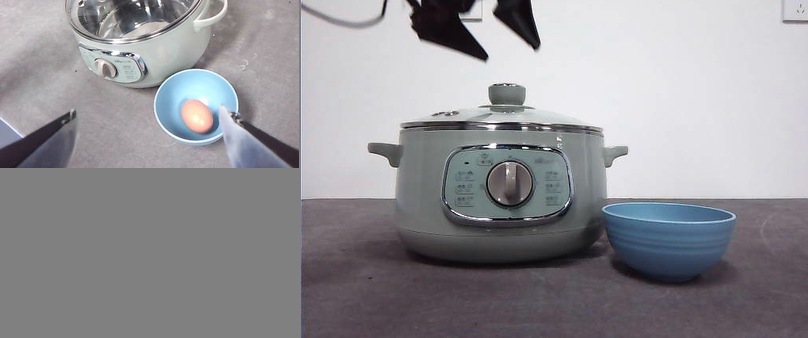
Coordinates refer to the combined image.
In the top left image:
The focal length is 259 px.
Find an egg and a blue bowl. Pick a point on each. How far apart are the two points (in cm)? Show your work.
Egg: at (196, 116), depth: about 37.9 cm
Blue bowl: at (169, 96), depth: about 41.3 cm
Gap in the image plane: about 4.4 cm
Depth gap = 41.3 - 37.9 = 3.4 cm
Distance = sqrt(gap in the image plane^2 + depth gap^2) = sqrt(4.4^2 + 3.4^2) = 5.6 cm
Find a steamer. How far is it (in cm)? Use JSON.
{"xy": [164, 52], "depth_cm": 38.8}
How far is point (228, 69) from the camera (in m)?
0.462
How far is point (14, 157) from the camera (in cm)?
8.3
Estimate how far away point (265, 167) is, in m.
0.094
